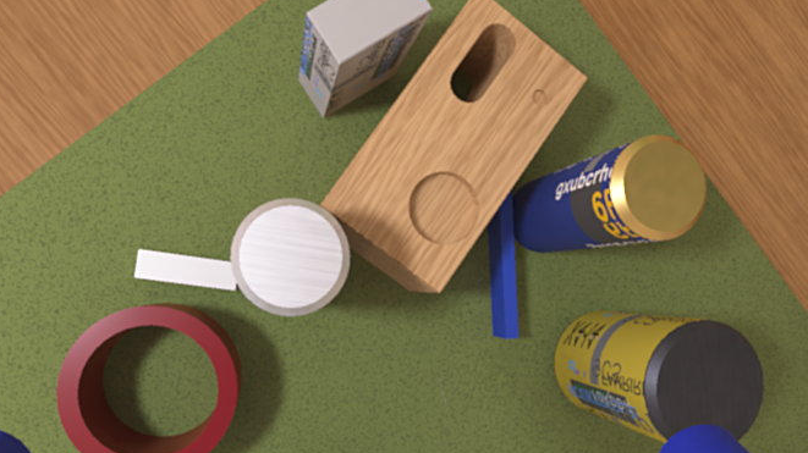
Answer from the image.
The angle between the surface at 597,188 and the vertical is 0°.
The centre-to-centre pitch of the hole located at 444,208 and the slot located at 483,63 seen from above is 88 millimetres.
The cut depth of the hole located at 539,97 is 3 millimetres.
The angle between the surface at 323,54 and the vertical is 0°.
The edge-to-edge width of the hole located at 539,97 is 9 millimetres.
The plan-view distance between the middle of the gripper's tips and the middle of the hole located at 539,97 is 198 millimetres.
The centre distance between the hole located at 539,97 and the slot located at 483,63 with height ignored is 39 millimetres.
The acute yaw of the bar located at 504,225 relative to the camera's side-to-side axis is 87°.
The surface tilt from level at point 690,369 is 0°.
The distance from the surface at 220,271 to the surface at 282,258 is 130 millimetres.
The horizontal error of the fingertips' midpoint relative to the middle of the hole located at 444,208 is 110 millimetres.
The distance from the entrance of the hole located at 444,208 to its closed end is 8 millimetres.
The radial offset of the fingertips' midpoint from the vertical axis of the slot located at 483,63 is 190 millimetres.
